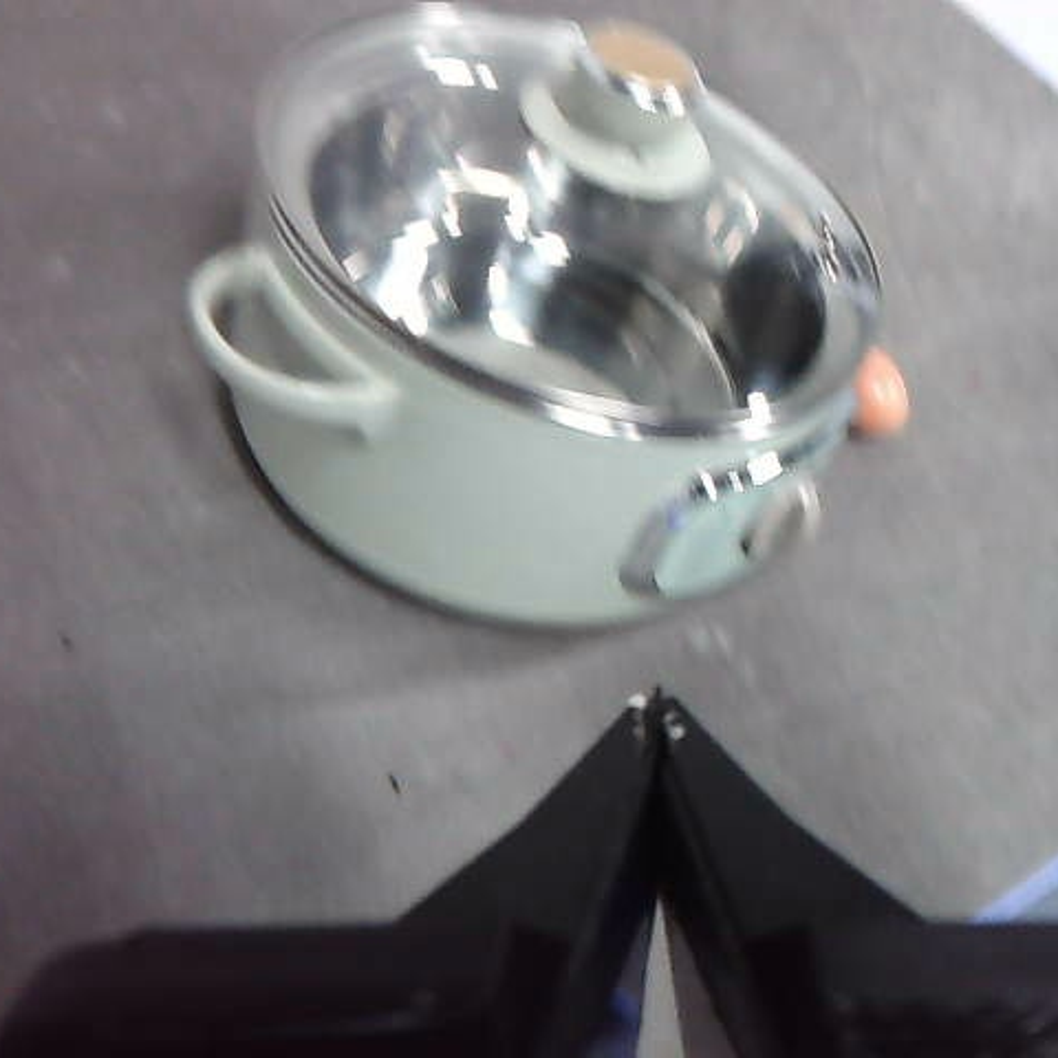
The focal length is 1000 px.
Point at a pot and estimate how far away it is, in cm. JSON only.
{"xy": [483, 474], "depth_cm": 32.4}
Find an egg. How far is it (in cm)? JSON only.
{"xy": [882, 395], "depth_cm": 56.0}
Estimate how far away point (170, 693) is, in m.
0.351
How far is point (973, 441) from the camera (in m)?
0.603
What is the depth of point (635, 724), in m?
0.121
